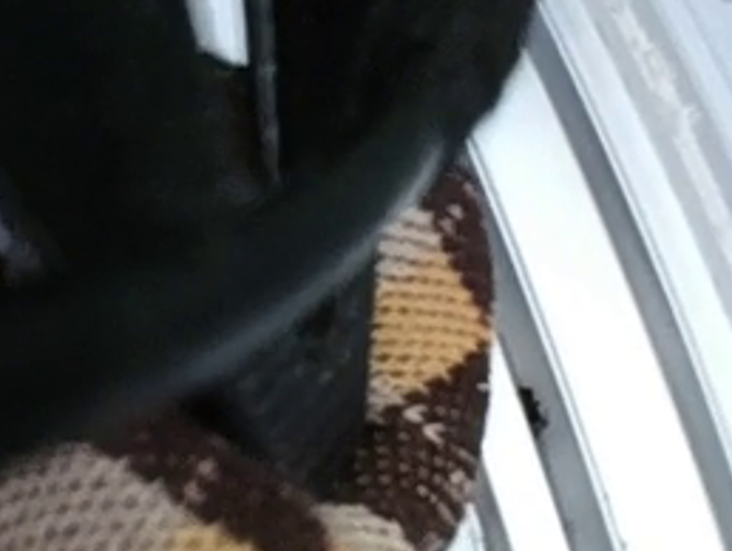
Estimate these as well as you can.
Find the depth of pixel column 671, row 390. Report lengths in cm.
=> 15.4 cm
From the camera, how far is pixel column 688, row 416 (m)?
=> 0.154 m
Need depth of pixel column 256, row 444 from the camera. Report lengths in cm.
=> 7.7 cm
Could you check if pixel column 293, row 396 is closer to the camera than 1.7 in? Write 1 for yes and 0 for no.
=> 0
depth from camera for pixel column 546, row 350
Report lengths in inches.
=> 5.8 in
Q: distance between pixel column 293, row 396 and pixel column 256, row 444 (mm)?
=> 6 mm
